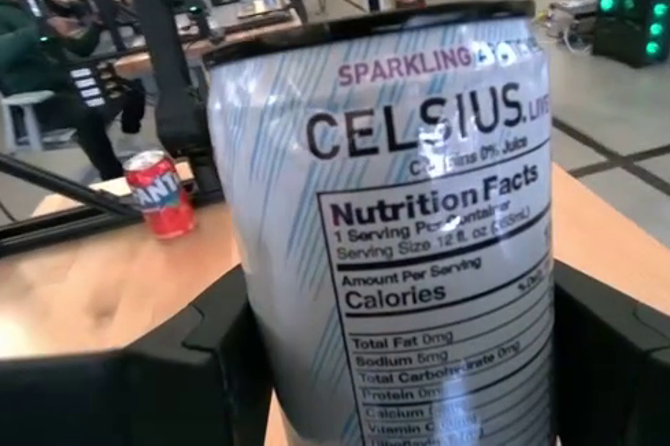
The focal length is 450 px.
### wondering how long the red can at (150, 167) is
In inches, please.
4.9 in end to end.

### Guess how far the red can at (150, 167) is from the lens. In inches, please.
The red can at (150, 167) sits about 23.4 in away.

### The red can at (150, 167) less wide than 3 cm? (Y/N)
N

